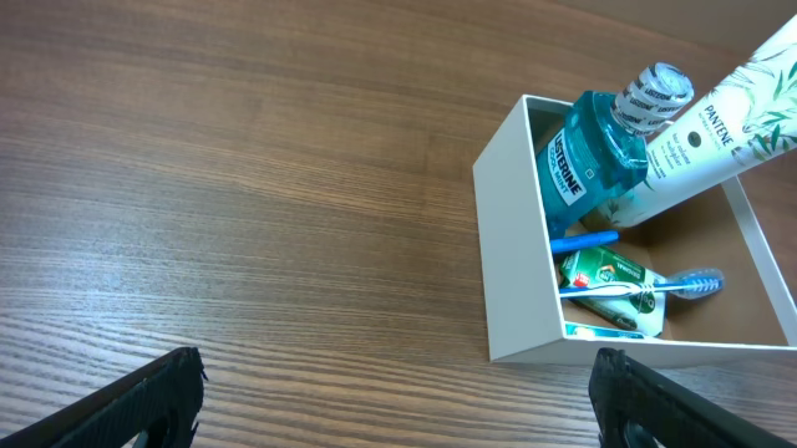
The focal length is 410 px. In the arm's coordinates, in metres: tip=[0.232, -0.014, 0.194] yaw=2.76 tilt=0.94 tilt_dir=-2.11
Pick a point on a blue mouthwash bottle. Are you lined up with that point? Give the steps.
Blue mouthwash bottle: at (593, 157)
Going straight down, the gripper lands at: (330, 407)
Gap right in the picture ≈ 0.156 m
Gap up in the picture ≈ 0.152 m
Picture right, in the arm's axes = (cos(yaw), sin(yaw)) = (cos(2.76), sin(2.76)) = (-0.928, 0.372)
Picture up, in the arm's axes = (-sin(yaw), cos(yaw)) = (-0.372, -0.928)
Move = gap right × picture right + gap up × picture up = 0.156 × (-0.928, 0.372) + 0.152 × (-0.372, -0.928) = (-0.201, -0.083) m
Target = tip + move = (0.232, -0.014) + (-0.201, -0.083) = (0.031, -0.097) m
Distance to move = √((-0.201)² + (-0.083)²) = 0.217 m
Lined up (within 0.02 m)? 0.217 ≥ 0.02, so no
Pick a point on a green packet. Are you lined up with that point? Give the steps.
Green packet: at (595, 266)
Going straight down, the gripper lands at: (330, 407)
Gap right in the picture ≈ 0.213 m
Gap up in the picture ≈ 0.111 m
Picture right, in the arm's axes = (cos(yaw), sin(yaw)) = (cos(2.76), sin(2.76)) = (-0.928, 0.372)
Picture up, in the arm's axes = (-sin(yaw), cos(yaw)) = (-0.372, -0.928)
Move = gap right × picture right + gap up × picture up = 0.213 × (-0.928, 0.372) + 0.111 × (-0.372, -0.928) = (-0.239, -0.024) m
Target = tip + move = (0.232, -0.014) + (-0.239, -0.024) = (-0.007, -0.038) m
Distance to move = √((-0.239)² + (-0.024)²) = 0.240 m
Lined up (within 0.02 m)? 0.240 ≥ 0.02, so no
